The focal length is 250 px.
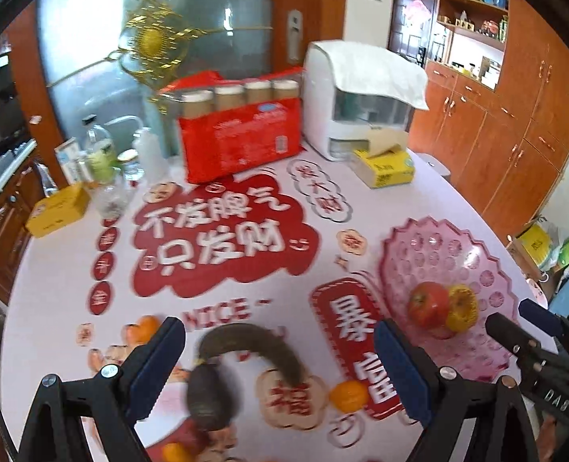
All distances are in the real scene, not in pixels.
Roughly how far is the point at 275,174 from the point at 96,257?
1.354ft

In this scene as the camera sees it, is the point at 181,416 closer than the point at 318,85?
Yes

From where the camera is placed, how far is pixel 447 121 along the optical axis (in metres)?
1.55

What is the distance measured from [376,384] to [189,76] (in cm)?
60.4

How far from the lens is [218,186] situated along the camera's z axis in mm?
504

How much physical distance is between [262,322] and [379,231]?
10.61 inches

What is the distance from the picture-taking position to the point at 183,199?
0.47 metres

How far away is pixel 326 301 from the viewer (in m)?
0.33

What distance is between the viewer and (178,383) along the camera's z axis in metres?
0.24

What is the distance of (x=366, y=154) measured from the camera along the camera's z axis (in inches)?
20.60

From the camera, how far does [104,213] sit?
16.68 inches

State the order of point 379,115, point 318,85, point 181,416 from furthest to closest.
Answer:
point 379,115
point 318,85
point 181,416

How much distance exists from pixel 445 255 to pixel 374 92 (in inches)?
13.83

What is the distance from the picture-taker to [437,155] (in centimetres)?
178.0

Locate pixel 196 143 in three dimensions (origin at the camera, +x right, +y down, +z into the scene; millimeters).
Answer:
(-169, -174, 438)

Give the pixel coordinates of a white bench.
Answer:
(58, 309)

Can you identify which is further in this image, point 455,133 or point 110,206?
point 455,133

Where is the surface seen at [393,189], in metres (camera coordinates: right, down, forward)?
(0.256, -0.102, 0.533)
